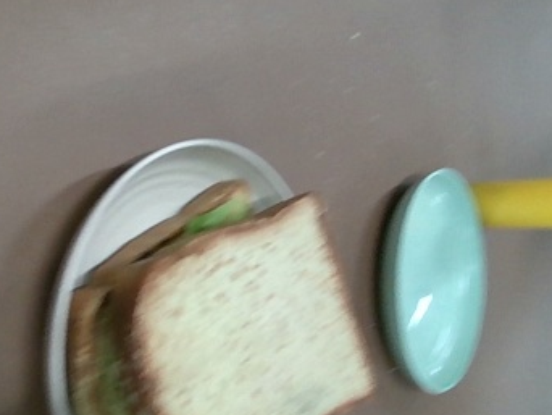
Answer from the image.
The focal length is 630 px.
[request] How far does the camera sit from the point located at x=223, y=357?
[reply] 27.4 centimetres.
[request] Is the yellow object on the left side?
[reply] No, it's on the right.
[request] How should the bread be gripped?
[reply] Gently, without squashing it.
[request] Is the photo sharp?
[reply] No, it's somewhat blurry.
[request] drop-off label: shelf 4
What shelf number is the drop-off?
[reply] The drop-off is shelf 4.
